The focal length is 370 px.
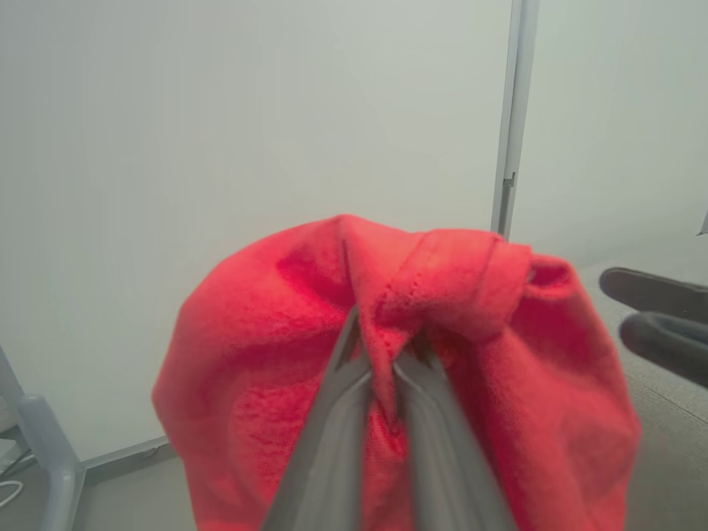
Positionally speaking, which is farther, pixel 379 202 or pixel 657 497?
pixel 379 202

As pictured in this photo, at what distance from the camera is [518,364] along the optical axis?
7.7 cm

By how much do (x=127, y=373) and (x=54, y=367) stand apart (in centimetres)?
10.5

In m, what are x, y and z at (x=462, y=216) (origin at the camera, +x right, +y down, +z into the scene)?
(0.258, -0.116, 0.875)

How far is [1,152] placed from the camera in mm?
523

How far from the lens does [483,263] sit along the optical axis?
0.075 meters

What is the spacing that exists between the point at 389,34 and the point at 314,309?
715mm

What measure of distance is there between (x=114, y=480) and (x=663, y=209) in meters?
1.719

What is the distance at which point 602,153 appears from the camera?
972 mm

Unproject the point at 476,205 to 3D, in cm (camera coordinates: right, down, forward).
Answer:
(29.4, -14.3, 88.1)

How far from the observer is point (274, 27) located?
601 millimetres

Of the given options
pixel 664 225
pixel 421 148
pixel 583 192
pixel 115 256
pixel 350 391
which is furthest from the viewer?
pixel 664 225

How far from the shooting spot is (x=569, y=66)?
2.730 ft

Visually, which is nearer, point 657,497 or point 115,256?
point 657,497

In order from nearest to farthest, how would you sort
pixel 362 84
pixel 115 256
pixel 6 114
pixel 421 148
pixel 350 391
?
pixel 350 391 → pixel 6 114 → pixel 115 256 → pixel 362 84 → pixel 421 148

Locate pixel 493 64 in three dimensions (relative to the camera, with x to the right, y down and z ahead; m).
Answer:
(0.291, -0.422, 0.772)

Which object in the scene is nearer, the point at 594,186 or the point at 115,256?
the point at 115,256

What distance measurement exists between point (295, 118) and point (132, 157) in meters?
0.256

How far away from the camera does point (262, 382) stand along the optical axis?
0.098 metres

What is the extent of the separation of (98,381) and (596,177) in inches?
49.73

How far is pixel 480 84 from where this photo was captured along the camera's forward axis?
0.776 metres

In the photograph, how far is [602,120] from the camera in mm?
930

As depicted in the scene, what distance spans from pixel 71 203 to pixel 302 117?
0.372 m
